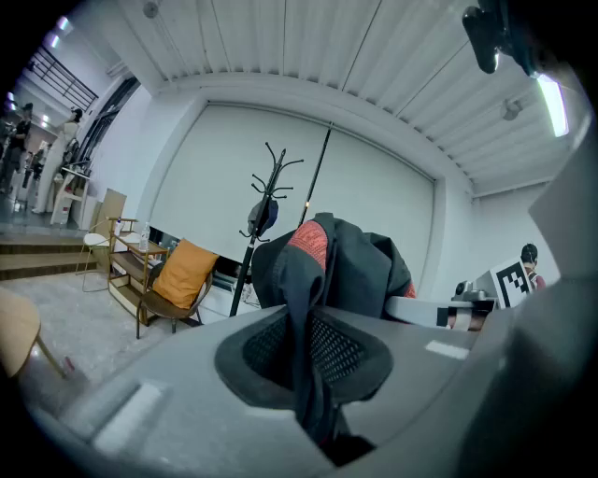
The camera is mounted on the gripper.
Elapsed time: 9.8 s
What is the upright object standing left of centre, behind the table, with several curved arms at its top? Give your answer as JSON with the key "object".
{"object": "black coat rack"}
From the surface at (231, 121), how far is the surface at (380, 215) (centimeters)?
About 214 cm apart.
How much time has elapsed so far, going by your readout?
9.8 seconds
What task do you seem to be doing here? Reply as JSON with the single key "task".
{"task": "handling a dark garment at a black mesh basket"}
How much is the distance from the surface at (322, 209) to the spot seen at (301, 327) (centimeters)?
Looks like 137 cm.
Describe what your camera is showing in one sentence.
A wide fisheye view of a white-walled room shows dark fabric with red patches draped over a black mesh container on a grey table, with a coat rack, a chair with an orange cushion and steps behind it.
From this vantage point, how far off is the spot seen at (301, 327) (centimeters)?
Depth: 9 cm.
